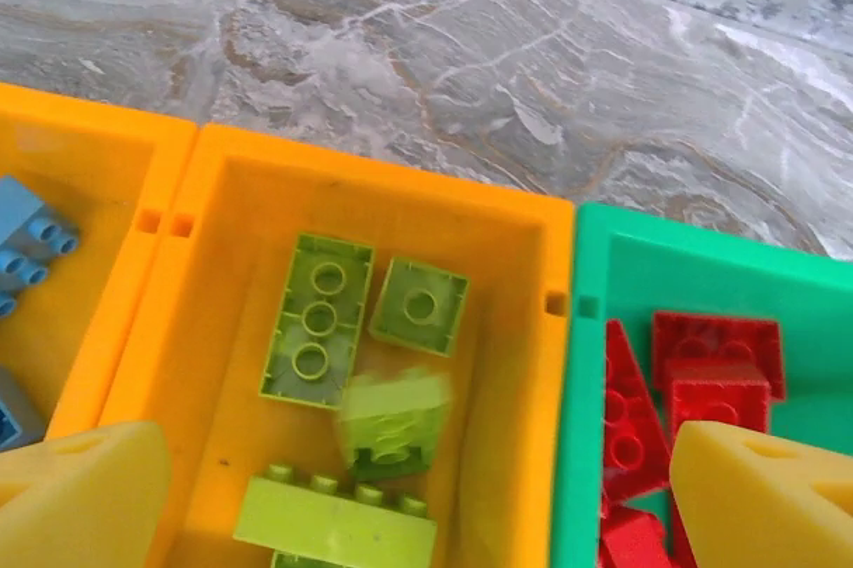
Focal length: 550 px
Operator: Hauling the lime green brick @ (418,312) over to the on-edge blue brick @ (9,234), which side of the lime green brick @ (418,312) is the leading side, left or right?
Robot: left
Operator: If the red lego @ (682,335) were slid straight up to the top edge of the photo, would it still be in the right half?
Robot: yes
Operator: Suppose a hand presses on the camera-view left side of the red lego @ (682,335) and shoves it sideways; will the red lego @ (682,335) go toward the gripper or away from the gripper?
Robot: away from the gripper
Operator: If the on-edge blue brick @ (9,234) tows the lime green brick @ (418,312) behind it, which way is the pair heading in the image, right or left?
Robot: left
